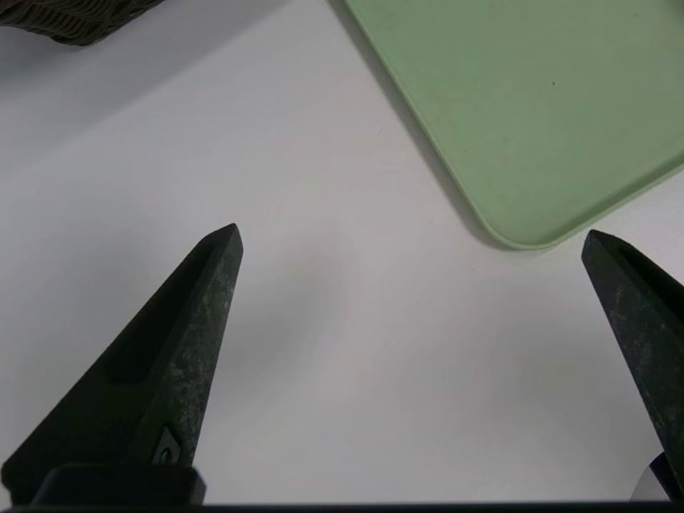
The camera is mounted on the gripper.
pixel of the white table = (320, 357)
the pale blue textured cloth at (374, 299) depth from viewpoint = Not in the image.
